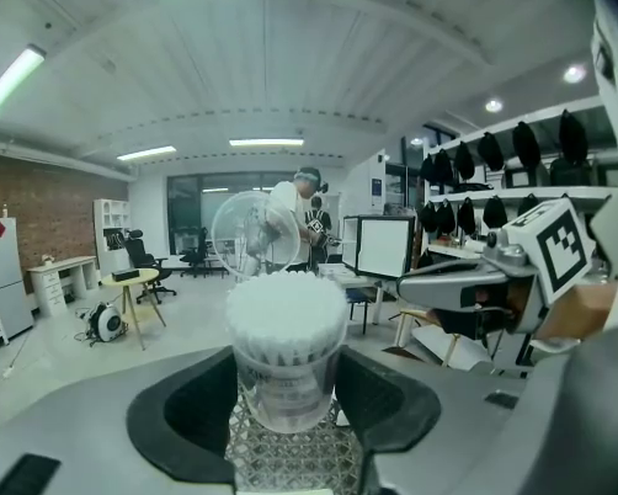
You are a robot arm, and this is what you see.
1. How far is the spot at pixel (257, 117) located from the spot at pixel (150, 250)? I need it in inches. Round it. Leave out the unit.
166
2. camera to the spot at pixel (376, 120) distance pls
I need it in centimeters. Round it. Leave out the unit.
273
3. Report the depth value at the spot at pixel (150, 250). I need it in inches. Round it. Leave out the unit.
152
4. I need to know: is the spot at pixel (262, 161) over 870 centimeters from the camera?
no
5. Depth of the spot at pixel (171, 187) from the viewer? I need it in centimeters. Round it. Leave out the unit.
409
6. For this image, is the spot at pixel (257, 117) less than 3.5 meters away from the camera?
yes
